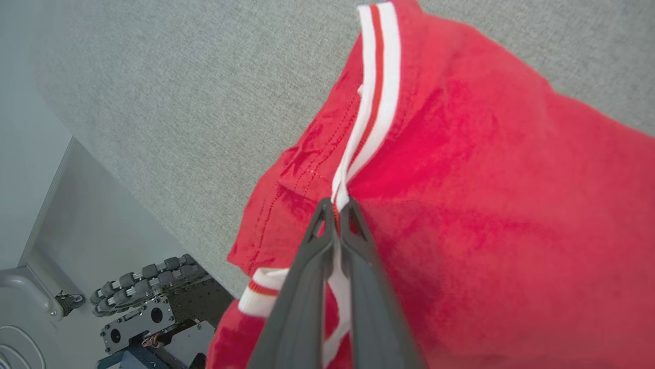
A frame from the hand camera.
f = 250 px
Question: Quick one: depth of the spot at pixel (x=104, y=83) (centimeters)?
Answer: I'd say 22.0 centimeters.

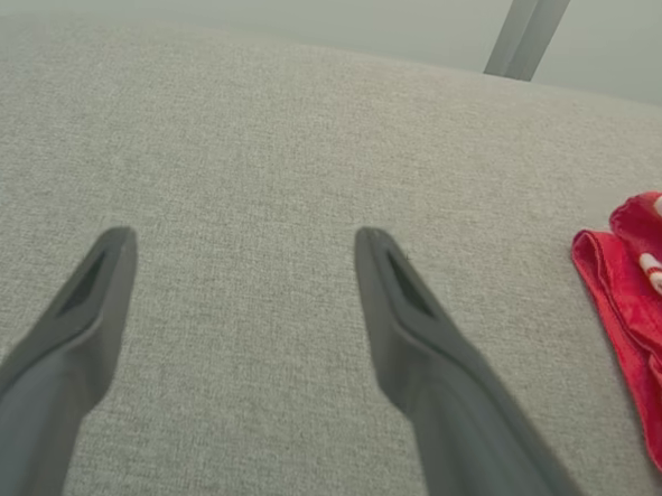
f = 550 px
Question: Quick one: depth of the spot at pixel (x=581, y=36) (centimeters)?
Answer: I'd say 81.5 centimeters.

